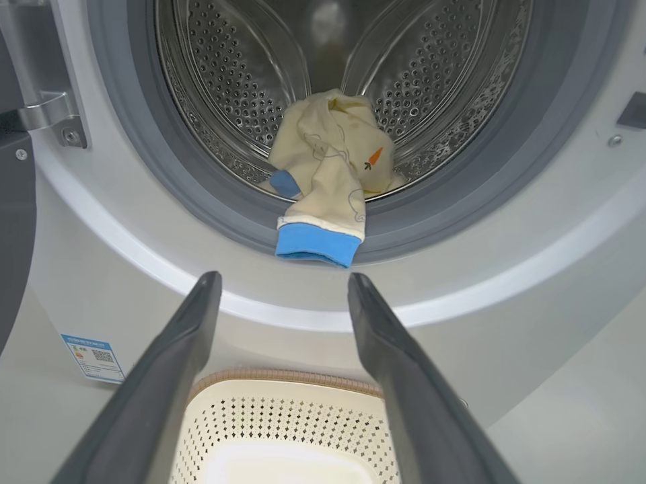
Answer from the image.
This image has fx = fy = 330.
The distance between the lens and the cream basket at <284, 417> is 42.9 centimeters.
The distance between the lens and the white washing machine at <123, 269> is 27.2 centimeters.
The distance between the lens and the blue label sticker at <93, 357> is 36.8 centimeters.
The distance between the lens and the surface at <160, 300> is 30.0 centimeters.
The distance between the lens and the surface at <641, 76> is 20.8 centimeters.
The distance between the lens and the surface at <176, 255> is 28.9 centimeters.
